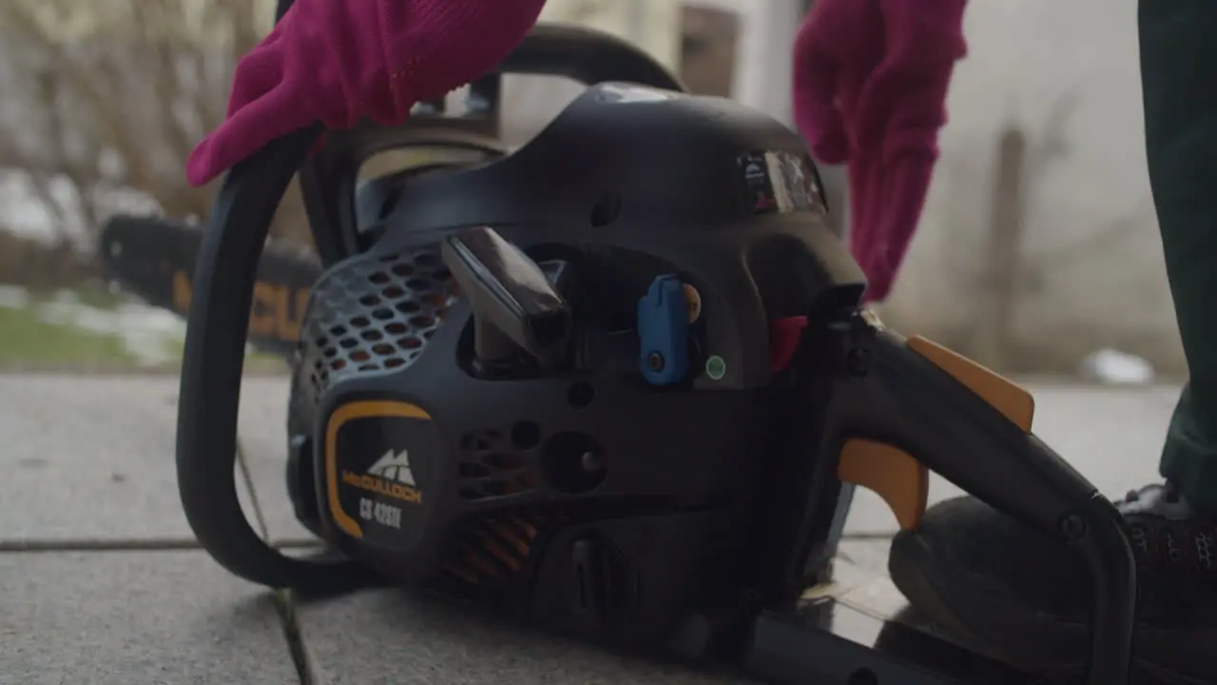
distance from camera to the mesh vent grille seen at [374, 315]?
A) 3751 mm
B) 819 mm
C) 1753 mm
B)

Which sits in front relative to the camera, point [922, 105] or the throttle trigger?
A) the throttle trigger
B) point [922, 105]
A)

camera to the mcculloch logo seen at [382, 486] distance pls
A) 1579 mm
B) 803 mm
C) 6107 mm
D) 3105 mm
B)

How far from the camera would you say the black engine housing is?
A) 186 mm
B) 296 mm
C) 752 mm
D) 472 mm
C)

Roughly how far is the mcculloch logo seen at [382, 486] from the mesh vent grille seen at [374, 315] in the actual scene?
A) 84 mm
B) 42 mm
A)

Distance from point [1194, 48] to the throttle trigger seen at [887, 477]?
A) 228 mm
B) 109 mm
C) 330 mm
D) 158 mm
A)

